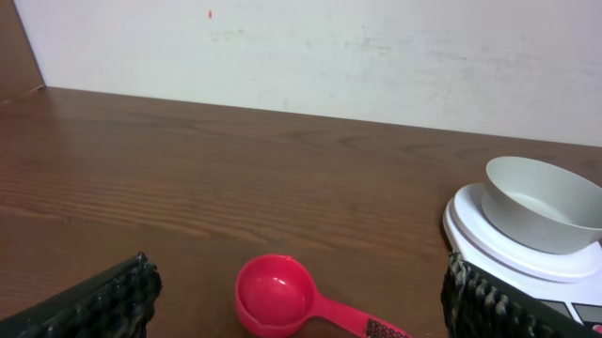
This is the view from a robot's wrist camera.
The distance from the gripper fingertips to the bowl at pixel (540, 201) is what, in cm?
around 37.9 cm
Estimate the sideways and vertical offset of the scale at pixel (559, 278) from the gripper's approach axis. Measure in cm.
23.5 cm to the right / 14.0 cm down
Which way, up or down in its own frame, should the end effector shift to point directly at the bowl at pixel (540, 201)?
down
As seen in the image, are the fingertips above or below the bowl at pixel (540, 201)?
below
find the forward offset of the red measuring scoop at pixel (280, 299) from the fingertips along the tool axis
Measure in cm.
around 11.6 cm
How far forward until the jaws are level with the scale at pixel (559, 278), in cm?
around 13.5 cm
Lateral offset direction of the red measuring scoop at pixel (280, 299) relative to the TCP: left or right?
left
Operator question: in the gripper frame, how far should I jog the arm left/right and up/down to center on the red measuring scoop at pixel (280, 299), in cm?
1.9 cm to the left / 14.6 cm down
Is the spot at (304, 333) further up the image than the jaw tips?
no
